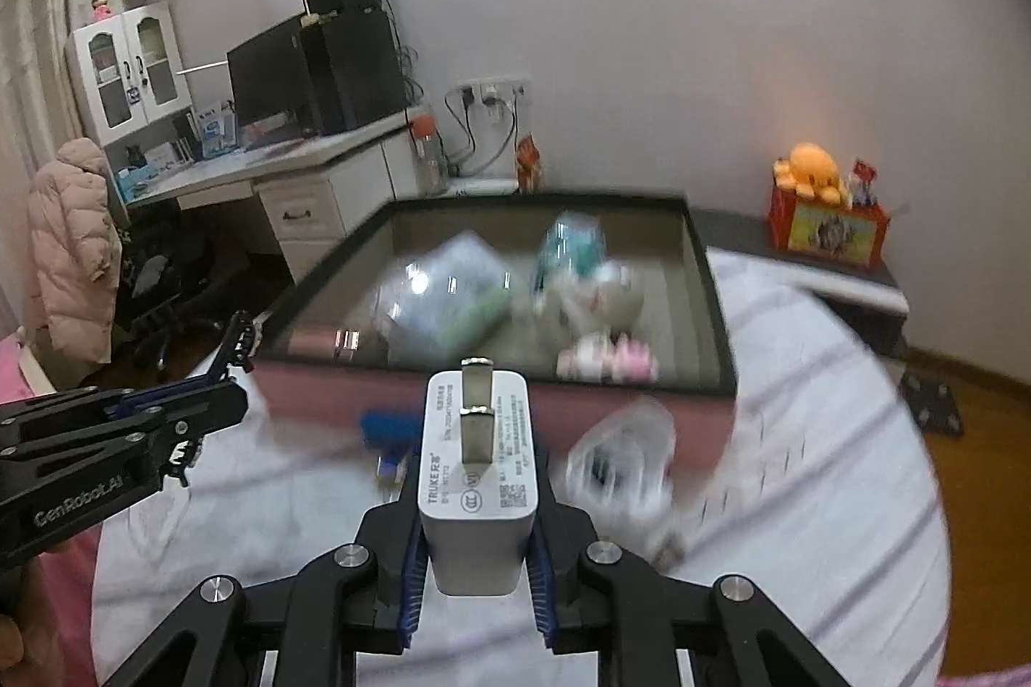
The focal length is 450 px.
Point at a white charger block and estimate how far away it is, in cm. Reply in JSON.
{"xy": [475, 509], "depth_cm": 8.0}
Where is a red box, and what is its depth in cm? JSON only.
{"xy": [813, 228], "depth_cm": 83.8}
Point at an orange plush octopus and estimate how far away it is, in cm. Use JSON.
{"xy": [809, 173], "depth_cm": 77.6}
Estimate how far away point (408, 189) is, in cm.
133.6
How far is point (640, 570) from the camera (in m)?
0.07
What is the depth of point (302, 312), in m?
0.31
